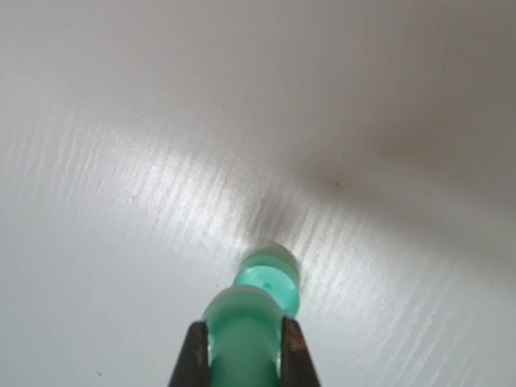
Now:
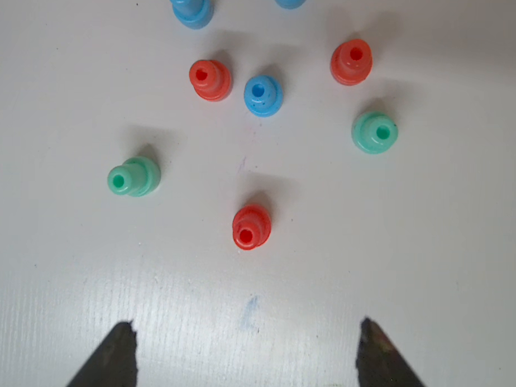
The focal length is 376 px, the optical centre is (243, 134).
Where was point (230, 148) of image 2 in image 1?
out of view
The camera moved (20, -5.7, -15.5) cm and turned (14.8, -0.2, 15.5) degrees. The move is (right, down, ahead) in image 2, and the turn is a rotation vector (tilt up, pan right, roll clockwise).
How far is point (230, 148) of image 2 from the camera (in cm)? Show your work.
Same point in image 1: out of view, so can't triangulate
Estimated depth ≈ 26.5 cm
